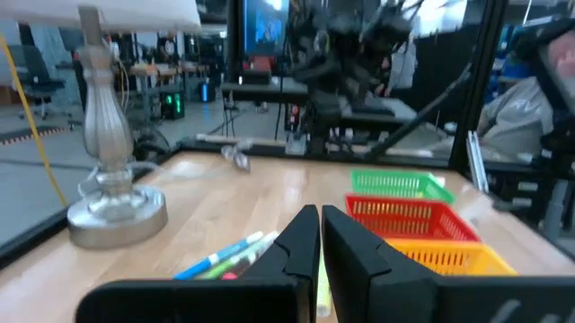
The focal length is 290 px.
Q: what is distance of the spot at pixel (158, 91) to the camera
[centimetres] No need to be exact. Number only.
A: 489
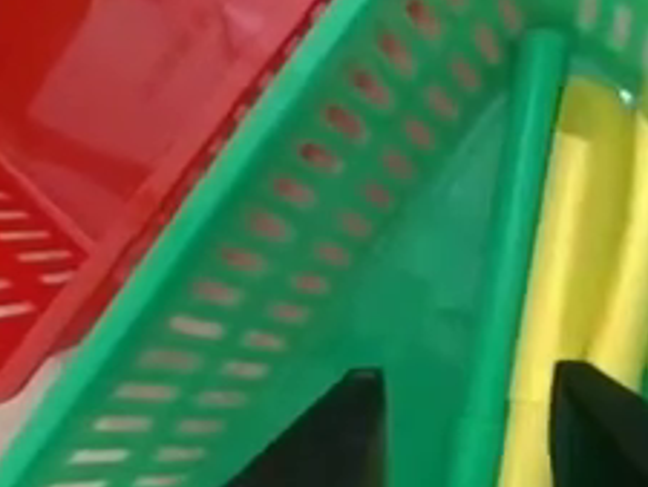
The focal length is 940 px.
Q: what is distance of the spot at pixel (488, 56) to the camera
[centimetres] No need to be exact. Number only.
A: 17
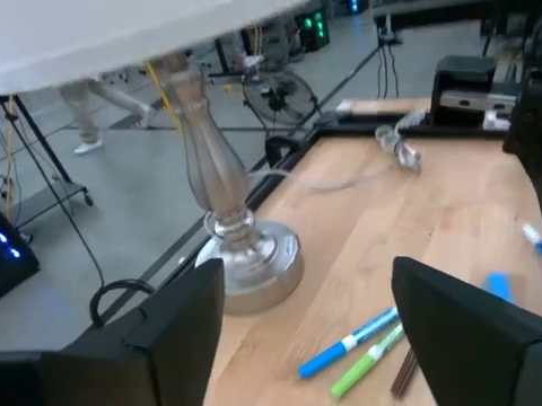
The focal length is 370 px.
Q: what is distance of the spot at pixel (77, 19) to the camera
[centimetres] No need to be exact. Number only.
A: 19
